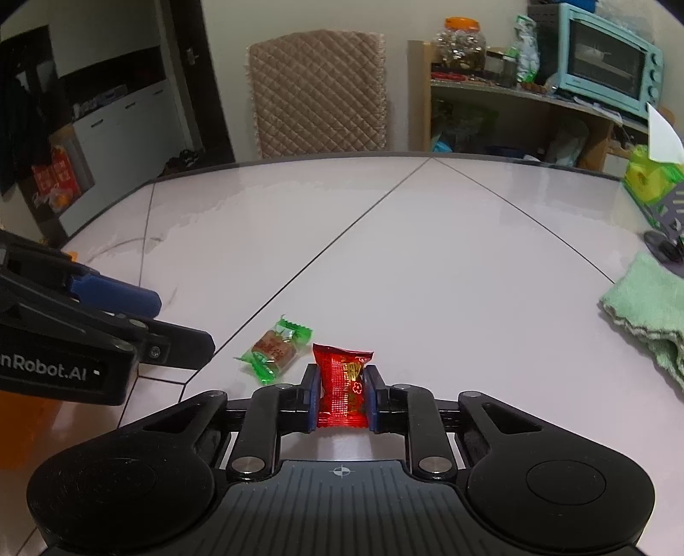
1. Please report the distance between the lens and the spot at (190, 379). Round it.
Somewhere near 19 centimetres.
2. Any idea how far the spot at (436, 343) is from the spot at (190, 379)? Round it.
Roughly 16 centimetres in a straight line.
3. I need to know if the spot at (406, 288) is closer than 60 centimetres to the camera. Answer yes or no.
yes
